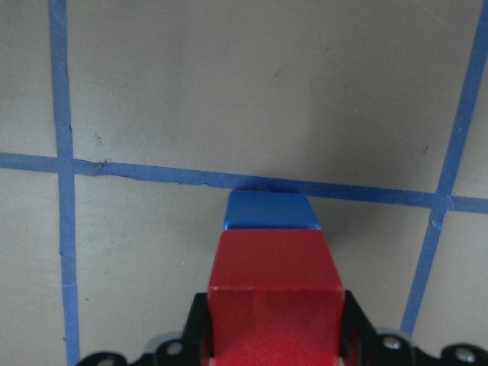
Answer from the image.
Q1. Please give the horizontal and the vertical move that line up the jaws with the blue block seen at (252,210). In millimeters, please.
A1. left: 9mm and up: 40mm

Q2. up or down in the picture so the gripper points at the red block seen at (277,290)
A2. up

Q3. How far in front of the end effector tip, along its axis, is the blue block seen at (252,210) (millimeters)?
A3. 36mm

